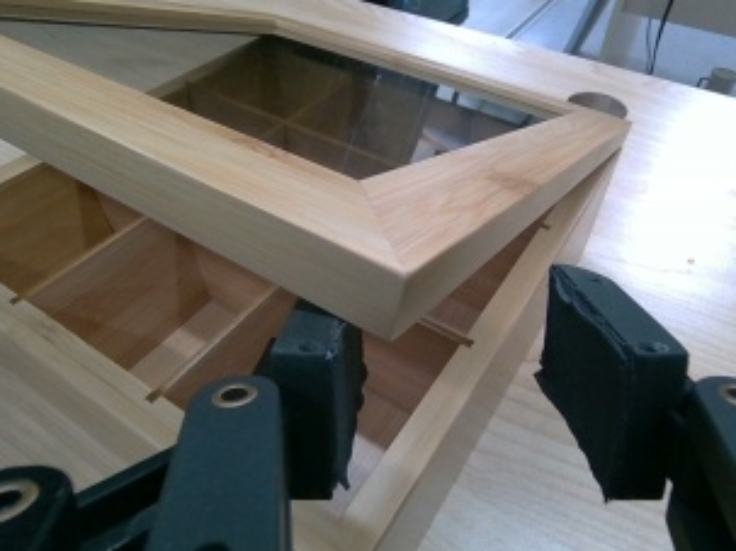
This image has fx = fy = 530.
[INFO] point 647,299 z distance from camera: 27.9 centimetres
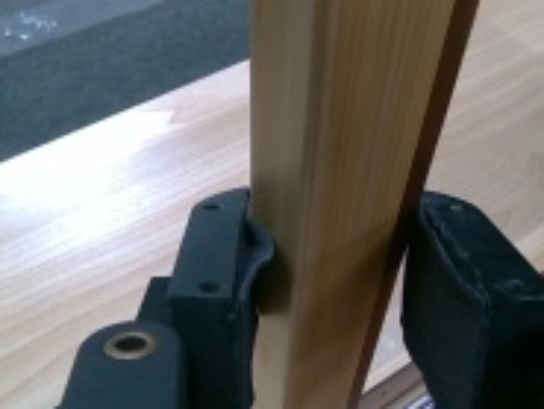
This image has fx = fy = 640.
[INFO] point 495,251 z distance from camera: 8.4 centimetres
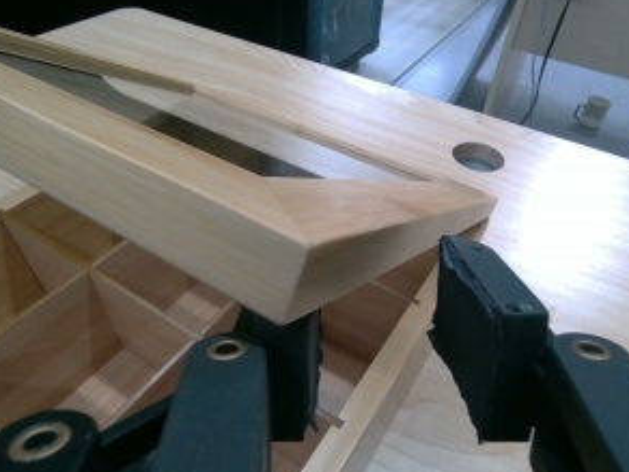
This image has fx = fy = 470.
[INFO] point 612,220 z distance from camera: 37.5 centimetres
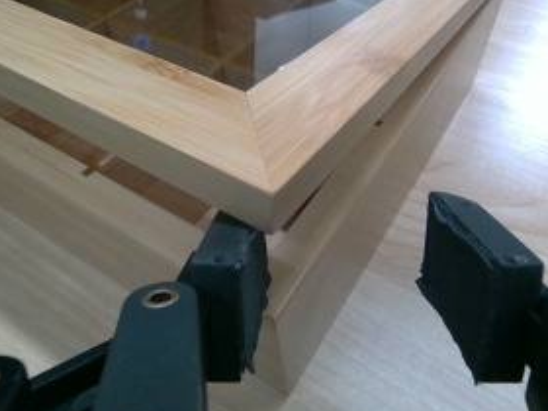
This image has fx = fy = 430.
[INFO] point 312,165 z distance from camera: 8.2 centimetres
